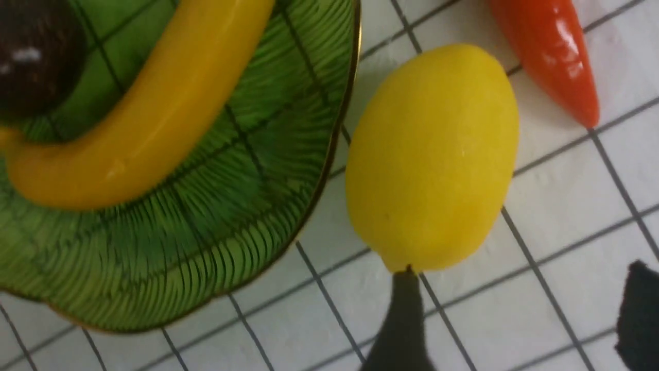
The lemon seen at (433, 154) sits 6.6 inches from the camera.
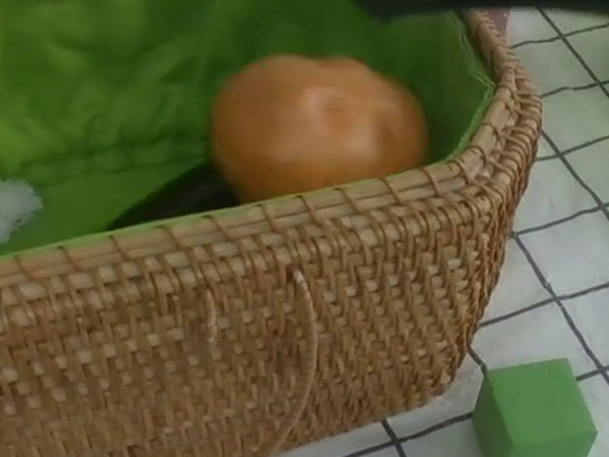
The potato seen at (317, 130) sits 17.1 inches from the camera.
